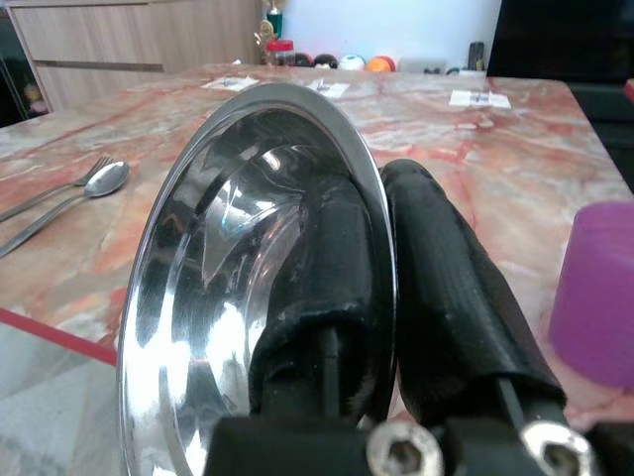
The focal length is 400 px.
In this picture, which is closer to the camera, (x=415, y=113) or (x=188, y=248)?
(x=188, y=248)

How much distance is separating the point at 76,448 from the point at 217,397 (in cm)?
99.8

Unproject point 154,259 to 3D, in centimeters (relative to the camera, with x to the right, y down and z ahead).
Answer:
(-7.5, 1.2, 18.5)

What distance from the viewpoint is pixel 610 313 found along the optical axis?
18.5cm

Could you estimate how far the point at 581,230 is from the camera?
19.2 centimetres

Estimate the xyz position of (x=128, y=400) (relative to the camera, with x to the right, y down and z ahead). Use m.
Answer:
(-0.079, 0.071, 0.167)

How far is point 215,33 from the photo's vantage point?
4.242 ft

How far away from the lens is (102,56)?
3.906ft

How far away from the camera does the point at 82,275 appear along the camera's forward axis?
293 millimetres

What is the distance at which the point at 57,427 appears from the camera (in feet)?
3.156

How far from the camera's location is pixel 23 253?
0.317 metres

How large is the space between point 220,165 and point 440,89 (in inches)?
28.50

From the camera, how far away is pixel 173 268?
0.188 meters

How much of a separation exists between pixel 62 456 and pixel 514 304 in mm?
1138

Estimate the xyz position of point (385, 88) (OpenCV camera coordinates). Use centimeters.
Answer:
(14.4, -29.0, 79.5)

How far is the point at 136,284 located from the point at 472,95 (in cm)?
73.0

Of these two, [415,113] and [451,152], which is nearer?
[451,152]

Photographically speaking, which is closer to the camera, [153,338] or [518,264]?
[153,338]

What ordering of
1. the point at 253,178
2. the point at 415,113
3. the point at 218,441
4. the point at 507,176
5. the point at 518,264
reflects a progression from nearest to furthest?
the point at 218,441
the point at 253,178
the point at 518,264
the point at 507,176
the point at 415,113

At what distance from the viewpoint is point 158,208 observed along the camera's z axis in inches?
7.05

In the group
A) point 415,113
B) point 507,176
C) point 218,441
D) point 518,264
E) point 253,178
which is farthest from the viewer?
point 415,113

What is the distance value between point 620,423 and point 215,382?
0.148 meters

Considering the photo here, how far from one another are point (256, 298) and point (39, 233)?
0.272 m
